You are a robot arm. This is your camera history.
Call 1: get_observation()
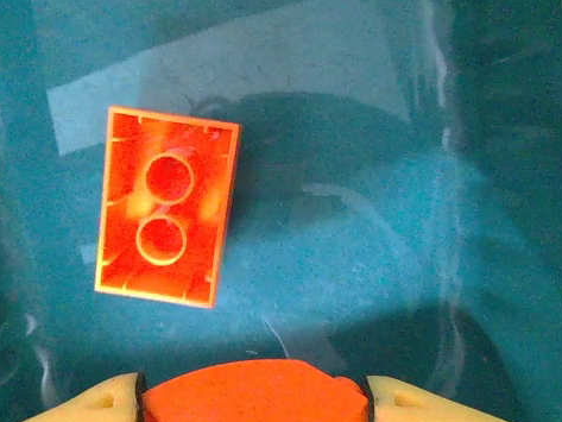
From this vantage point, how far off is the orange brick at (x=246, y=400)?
It's roughly 8.1 cm from the lens.
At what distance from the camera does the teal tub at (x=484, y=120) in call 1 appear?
12.7 cm, roughly.
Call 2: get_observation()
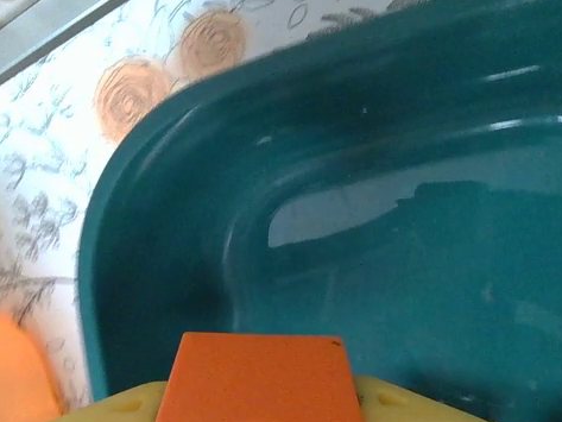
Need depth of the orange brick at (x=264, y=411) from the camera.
6.7 cm or so.
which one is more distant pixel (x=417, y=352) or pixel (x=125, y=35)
Pixel (x=125, y=35) is more distant.
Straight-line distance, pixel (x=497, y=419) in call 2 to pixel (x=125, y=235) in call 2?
My estimate is 12.3 cm.
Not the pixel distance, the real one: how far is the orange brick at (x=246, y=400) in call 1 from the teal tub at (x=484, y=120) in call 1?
Straight line: 9.5 cm.
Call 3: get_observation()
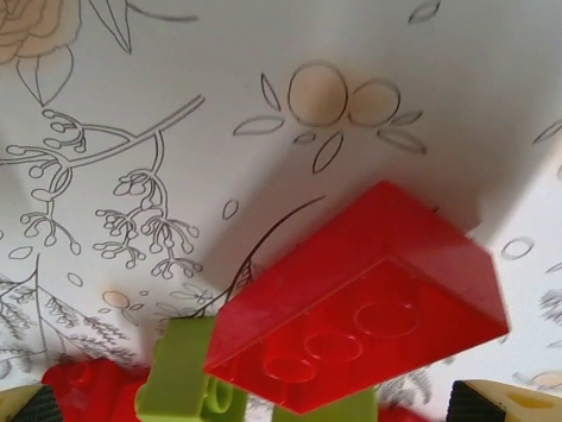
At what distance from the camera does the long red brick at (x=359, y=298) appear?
About 8.7 cm.
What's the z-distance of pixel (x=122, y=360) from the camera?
That's 17.0 cm.
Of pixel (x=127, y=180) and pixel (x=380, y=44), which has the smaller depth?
Pixel (x=380, y=44) is in front.
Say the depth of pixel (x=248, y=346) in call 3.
Somewhere near 10.3 cm.
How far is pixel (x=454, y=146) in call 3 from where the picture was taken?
That's 8.9 cm.
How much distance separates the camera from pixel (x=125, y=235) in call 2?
Approximately 12.1 cm.
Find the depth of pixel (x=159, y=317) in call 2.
13.7 cm or so.
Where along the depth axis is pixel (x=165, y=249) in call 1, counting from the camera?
Roughly 12.1 cm.
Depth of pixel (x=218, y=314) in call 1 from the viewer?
Roughly 14.4 cm from the viewpoint.
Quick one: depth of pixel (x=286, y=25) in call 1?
I'd estimate 13.1 cm.
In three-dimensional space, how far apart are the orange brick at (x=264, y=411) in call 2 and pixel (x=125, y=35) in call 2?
~16.9 cm
